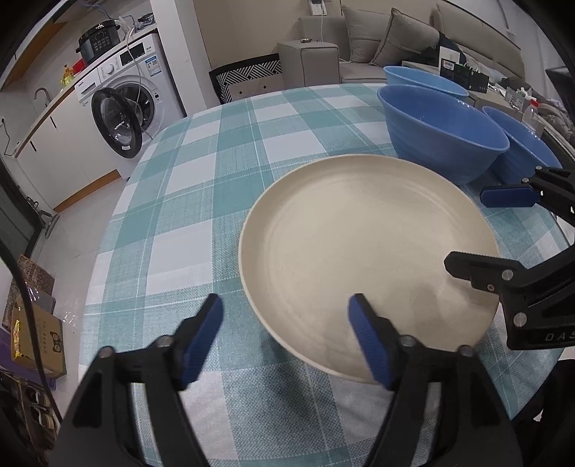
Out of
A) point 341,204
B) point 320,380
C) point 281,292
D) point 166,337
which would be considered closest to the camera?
point 166,337

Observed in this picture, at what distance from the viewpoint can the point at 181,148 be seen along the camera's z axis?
35.2 cm

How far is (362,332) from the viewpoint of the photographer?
90 millimetres

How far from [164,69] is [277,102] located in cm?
94.3

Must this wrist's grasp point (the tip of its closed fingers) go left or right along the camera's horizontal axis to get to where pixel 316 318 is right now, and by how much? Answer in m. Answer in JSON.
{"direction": "right", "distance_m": 0.021}

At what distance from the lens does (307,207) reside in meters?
0.202

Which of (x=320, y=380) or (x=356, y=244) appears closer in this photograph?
(x=320, y=380)

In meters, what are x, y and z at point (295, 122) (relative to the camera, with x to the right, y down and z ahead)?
(0.017, -0.200, 0.341)

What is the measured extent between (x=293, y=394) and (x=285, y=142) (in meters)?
0.304

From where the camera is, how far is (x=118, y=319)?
166 mm

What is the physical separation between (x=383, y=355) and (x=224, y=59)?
186.7 centimetres

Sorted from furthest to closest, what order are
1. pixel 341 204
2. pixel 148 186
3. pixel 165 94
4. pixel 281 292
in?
pixel 165 94 → pixel 148 186 → pixel 341 204 → pixel 281 292

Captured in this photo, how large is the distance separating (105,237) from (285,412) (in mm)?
315

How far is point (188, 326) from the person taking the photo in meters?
0.080

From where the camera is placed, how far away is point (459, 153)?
0.457 ft

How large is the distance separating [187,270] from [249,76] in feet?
5.662

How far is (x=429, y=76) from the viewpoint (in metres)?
0.293

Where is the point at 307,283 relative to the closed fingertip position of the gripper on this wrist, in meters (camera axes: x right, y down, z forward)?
(0.016, -0.002, 0.031)

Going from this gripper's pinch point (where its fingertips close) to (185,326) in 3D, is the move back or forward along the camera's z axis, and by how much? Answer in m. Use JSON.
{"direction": "back", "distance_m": 0.050}

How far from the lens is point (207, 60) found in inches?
44.60

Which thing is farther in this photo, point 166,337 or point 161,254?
point 161,254

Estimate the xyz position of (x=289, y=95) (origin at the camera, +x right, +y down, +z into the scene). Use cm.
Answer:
(0.8, -33.6, 43.9)

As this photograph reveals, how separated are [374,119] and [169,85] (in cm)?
114.1

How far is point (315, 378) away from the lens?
0.126m

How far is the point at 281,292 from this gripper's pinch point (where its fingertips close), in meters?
0.026

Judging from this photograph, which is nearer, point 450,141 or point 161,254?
point 450,141

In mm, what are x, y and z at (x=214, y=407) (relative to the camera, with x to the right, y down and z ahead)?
(-52, 122, 119)
